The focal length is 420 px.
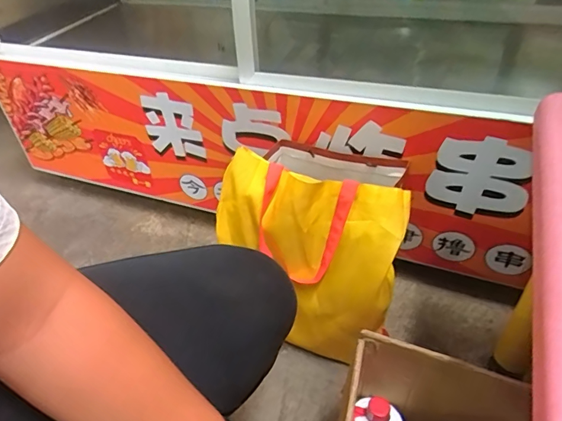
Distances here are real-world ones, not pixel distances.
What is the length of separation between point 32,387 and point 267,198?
490 millimetres

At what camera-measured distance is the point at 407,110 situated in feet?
2.514

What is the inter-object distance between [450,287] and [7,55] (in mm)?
1273

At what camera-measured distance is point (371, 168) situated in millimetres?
854

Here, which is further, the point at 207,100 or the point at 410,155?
the point at 207,100

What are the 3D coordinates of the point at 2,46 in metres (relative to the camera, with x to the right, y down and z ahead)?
(-0.763, -0.450, 1.112)

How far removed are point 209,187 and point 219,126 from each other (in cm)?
19.7

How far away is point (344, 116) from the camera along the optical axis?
2.693 ft

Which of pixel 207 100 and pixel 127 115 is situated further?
pixel 127 115

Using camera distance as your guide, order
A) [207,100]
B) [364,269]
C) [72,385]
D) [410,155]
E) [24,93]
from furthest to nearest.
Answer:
[24,93] → [207,100] → [410,155] → [364,269] → [72,385]

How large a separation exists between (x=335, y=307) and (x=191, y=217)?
633 mm

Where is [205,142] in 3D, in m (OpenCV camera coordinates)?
(-0.182, -0.162, 0.996)

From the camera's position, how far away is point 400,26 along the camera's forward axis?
1.303 metres

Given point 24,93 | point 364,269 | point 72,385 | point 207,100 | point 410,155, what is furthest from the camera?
point 24,93

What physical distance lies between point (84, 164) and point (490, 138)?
3.564 feet

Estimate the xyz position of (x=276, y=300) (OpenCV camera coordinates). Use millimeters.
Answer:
(-5, 101, 471)

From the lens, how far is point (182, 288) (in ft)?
1.461

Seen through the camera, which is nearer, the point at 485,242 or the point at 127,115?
the point at 485,242

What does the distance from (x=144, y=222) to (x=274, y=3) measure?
0.773 meters

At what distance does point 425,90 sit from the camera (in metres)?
0.763

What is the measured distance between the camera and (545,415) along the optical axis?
0.270 m

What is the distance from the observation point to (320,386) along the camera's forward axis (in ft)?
2.723

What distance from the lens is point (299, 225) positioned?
2.396 ft
